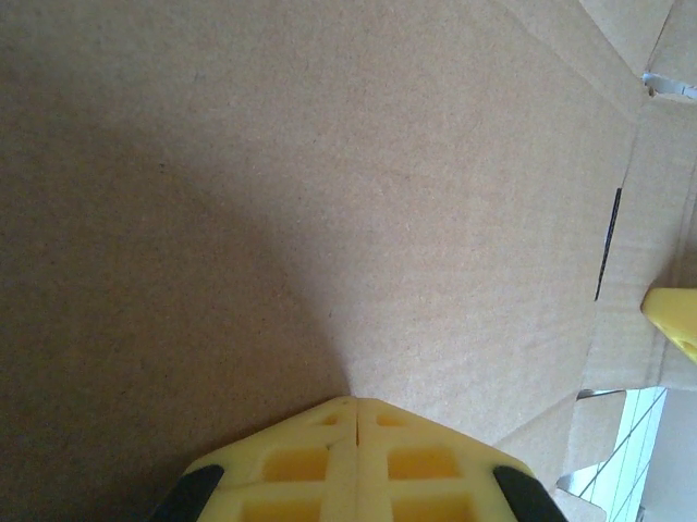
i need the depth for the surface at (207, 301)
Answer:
6.8 cm
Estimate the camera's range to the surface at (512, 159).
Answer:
12.8 cm
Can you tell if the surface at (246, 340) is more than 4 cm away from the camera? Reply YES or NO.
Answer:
YES
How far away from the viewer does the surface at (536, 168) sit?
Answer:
14.1 cm
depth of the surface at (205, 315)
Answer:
6.8 cm
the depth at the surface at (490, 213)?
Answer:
12.6 cm
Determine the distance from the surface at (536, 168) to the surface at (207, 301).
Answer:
11.8 cm
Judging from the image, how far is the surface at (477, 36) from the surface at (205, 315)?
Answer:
9.1 cm
